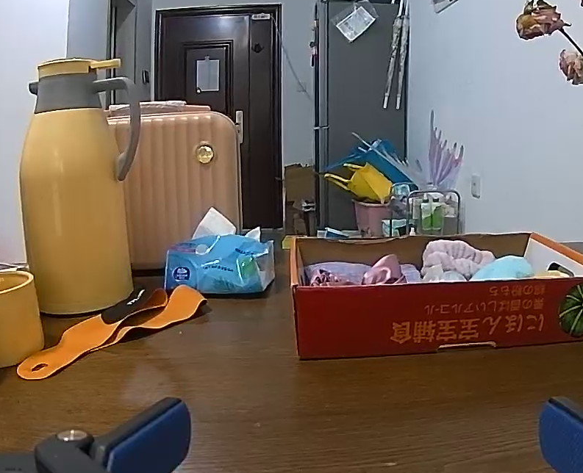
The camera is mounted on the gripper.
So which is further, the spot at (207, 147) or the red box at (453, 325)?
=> The spot at (207, 147) is further.
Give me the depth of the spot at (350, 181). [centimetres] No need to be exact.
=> 313 cm or so.
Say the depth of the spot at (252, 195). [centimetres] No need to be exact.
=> That's 520 cm.
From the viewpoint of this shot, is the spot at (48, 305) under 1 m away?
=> yes
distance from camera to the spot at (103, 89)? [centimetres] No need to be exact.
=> 65 cm or so.
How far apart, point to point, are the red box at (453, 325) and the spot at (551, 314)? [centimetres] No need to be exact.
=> approx 10 cm
